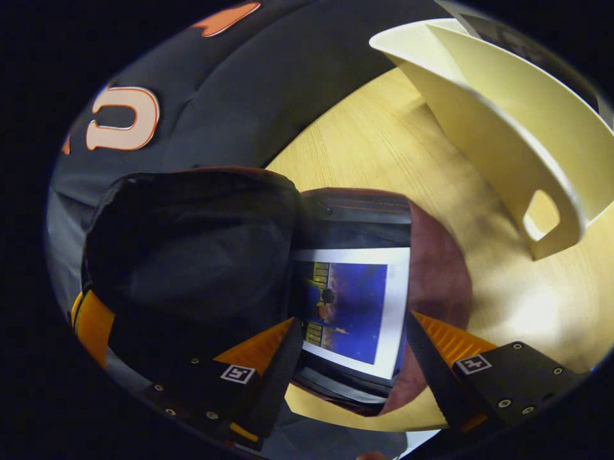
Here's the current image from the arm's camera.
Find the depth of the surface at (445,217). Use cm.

20.4 cm

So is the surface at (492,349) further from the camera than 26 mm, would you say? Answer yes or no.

Yes

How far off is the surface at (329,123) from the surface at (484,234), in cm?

44.5 cm

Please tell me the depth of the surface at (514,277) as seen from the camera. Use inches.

4.9 in

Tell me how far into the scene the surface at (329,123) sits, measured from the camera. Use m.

0.451 m

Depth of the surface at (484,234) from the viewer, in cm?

16.4 cm

